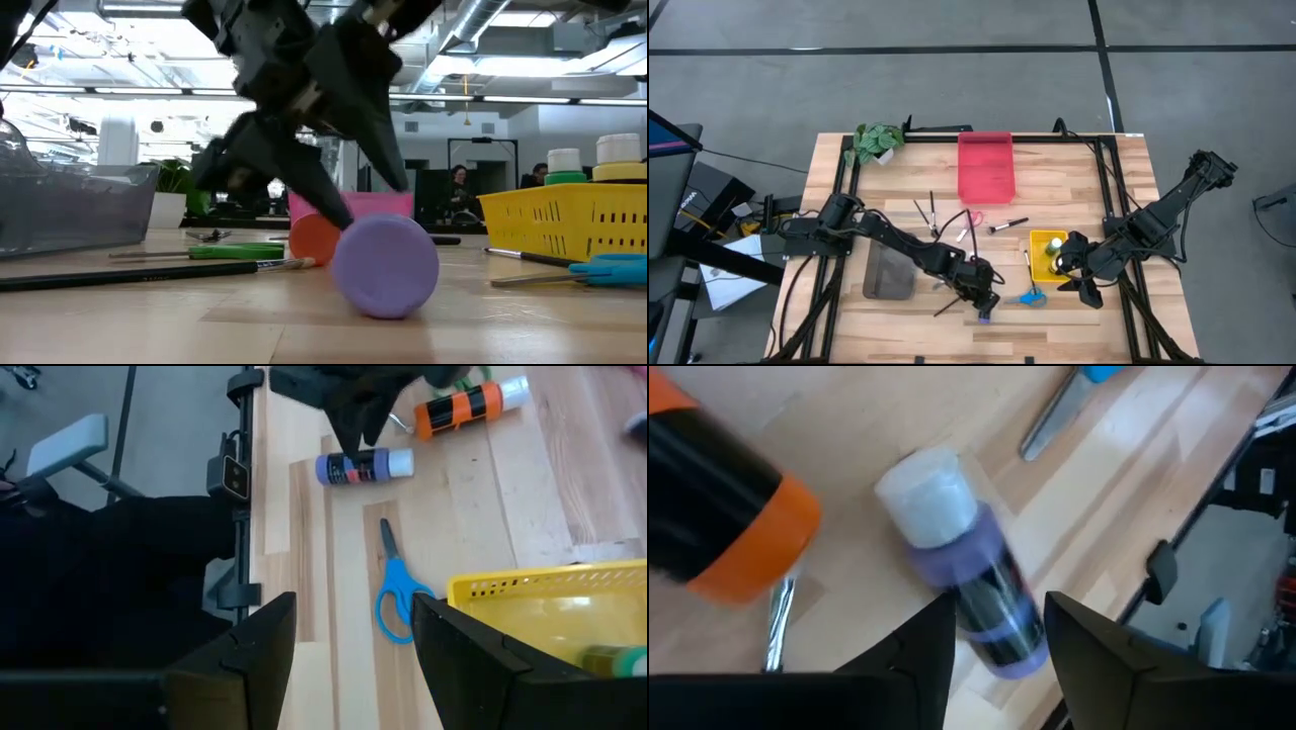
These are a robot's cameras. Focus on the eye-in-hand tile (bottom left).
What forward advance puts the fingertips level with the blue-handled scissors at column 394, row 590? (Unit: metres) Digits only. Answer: 0.181
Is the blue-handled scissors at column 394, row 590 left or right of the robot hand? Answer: right
